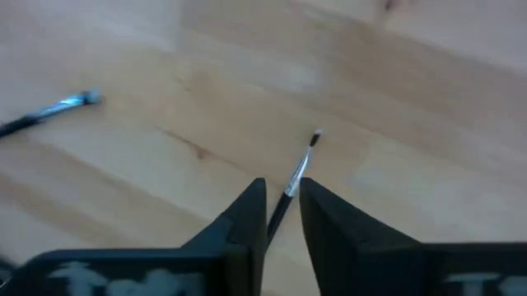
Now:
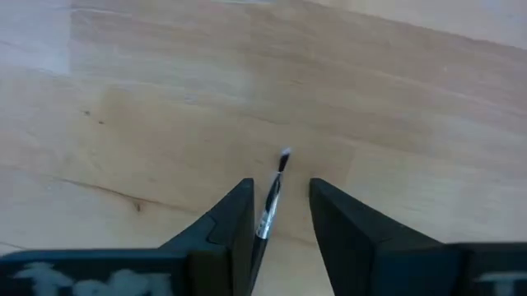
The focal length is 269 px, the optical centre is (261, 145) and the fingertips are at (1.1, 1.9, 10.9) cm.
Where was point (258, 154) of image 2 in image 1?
[298, 131]
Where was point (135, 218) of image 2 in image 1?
[197, 164]
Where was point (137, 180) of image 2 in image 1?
[204, 135]
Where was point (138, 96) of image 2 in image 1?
[218, 74]
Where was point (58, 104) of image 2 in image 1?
[161, 72]
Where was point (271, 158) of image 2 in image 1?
[307, 135]
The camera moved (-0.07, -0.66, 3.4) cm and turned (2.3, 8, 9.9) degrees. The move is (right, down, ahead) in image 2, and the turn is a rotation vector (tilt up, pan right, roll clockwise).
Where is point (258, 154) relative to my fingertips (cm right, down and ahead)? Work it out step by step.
In image 1: (298, 131)
Lens distortion: small
With the camera's turn undone = (298, 131) rotated by (-2.3, -8, -9.9) degrees = (258, 139)
Shift in y = 139 - 154 = -15 px
Pixels from centre = 139 - 145 = -6 px
Depth = (focal length * move down - pixels from centre * move ahead) / shift = (269 * (-0.66) - (-6) * 3.4) / (-15) = (-177.54 - (-20.4)) / (-15) = -157.14 / (-15) = 10.5 cm
Right of the camera = (x - centre x) * depth / focal length = (258 - 261) * 10.5 / 269 = -0.1 cm
Down from the camera = (y - centre y) * depth / focal length = (154 - 145) * 10.5 / 269 = 0.4 cm
Offset = (right, down, depth) - fingertips = (-0.1, 0.4, 10.5) - (1.1, 1.9, 10.9) = (-1.2, -1.5, -0.4) cm
Between the fingers? maybe
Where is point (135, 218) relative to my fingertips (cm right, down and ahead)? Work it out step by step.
In image 1: (197, 164)
Lens distortion: small
With the camera's turn undone = (197, 164) rotated by (-2.3, -8, -9.9) degrees = (161, 191)
Shift in y = 191 - 218 = -27 px
Pixels from centre = 191 - 145 = 46 px
Depth = (focal length * move down - pixels from centre * move ahead) / shift = (269 * (-0.66) - 46 * 3.4) / (-27) = (-177.54 - 156.4) / (-27) = -333.94 / (-27) = 12.4 cm
Right of the camera = (x - centre x) * depth / focal length = (135 - 261) * 12.4 / 269 = -5.8 cm
Down from the camera = (y - centre y) * depth / focal length = (218 - 145) * 12.4 / 269 = 3.4 cm
Offset = (right, down, depth) - fingertips = (-5.8, 3.4, 12.4) - (1.1, 1.9, 10.9) = (-6.9, 1.5, 1.5) cm
Between the fingers? no
